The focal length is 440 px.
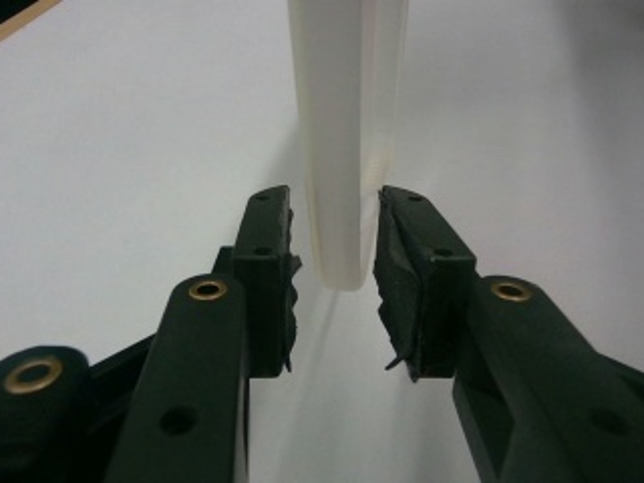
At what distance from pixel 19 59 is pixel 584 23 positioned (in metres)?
0.425

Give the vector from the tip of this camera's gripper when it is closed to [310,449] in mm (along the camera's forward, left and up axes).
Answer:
(18, 9, -60)

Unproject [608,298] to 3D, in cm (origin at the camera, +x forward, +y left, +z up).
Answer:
(15.2, -9.8, -2.0)

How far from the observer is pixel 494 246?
17.1cm

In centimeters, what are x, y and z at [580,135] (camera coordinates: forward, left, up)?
(20.8, -12.1, 4.9)

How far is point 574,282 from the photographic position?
0.516ft

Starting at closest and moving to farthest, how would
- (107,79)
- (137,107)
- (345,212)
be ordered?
1. (345,212)
2. (137,107)
3. (107,79)

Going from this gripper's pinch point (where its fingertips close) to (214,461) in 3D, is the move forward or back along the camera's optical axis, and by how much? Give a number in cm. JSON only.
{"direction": "back", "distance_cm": 6.6}

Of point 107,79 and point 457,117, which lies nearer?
point 457,117

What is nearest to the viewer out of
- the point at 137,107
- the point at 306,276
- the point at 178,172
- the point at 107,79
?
the point at 306,276

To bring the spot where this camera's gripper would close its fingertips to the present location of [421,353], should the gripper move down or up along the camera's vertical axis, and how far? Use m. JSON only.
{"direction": "down", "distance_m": 0.019}

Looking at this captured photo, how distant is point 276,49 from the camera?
0.307m

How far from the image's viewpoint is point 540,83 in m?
0.240

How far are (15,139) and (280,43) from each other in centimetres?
18.8

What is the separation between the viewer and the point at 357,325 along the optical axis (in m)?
0.155

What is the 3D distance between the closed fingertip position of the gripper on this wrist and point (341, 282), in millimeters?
11

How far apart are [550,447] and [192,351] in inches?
1.82

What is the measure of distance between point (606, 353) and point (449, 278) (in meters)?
0.095

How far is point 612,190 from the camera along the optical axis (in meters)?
0.184

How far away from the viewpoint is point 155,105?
0.275 m

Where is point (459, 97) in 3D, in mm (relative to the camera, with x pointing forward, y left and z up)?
(240, -75, 78)

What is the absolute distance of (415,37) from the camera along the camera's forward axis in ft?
0.967

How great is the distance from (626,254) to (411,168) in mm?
91

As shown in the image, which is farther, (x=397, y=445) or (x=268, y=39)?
(x=268, y=39)

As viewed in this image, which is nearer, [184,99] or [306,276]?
[306,276]

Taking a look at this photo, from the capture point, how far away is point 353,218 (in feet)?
0.345

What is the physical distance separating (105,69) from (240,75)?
0.378 ft
